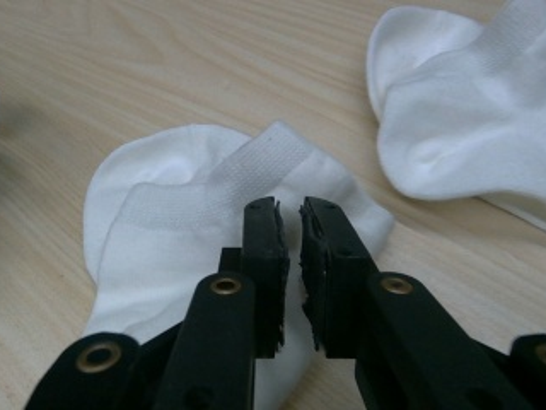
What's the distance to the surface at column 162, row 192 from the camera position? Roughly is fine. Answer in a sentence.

The camera is 11 centimetres from the surface at column 162, row 192.

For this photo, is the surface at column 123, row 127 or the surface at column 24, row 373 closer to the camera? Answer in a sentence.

The surface at column 24, row 373 sits closer.

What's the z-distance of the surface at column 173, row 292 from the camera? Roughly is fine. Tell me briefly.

Around 10 centimetres.

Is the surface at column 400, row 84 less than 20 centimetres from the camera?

yes

